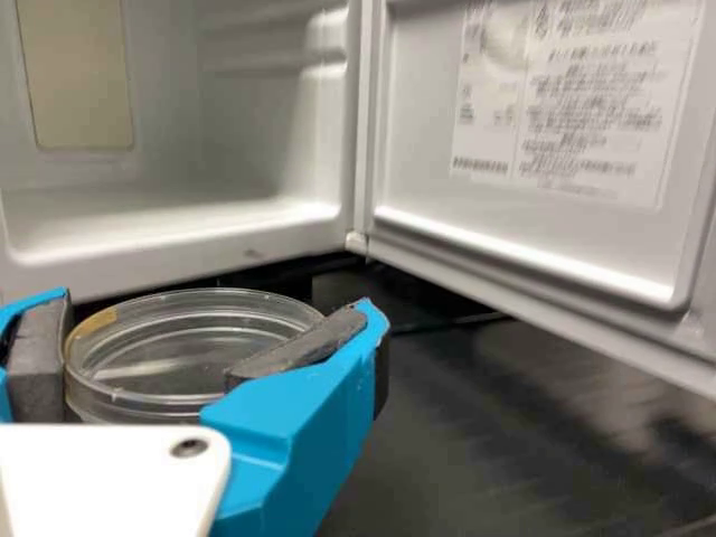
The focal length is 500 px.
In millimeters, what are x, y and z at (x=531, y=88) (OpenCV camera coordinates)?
(117, -116, 334)

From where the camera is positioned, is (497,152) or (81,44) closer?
(497,152)

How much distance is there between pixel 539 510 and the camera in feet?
0.765

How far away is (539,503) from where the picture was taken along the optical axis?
9.37 inches

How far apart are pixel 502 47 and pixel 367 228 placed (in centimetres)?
21.1

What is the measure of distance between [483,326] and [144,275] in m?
0.287

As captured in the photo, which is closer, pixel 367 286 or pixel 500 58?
pixel 500 58

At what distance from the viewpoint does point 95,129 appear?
60.9 centimetres

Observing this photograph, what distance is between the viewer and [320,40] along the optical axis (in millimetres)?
505

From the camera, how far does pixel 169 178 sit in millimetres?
689

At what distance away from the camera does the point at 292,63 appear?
544 mm

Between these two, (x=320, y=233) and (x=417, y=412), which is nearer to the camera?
(x=417, y=412)

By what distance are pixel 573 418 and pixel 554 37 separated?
237 millimetres

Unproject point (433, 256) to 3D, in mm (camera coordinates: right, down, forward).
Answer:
(69, -7, 442)

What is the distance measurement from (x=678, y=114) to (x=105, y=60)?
0.589 meters

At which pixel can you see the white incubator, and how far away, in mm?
(169,224), 443 mm

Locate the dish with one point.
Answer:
[185,341]

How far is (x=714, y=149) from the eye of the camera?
24.5 cm

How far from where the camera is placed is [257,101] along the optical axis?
603 millimetres
